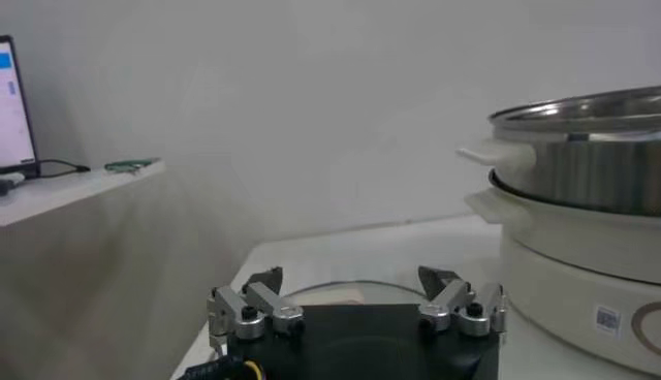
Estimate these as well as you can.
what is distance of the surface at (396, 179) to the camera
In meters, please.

~0.691 m

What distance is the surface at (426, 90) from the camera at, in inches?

~25.2 in

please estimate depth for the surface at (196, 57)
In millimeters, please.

~654 mm

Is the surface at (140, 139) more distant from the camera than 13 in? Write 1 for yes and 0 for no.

1

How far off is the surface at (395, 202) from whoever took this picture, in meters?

~0.705 m

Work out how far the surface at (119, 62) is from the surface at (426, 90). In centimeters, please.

~60.2 cm

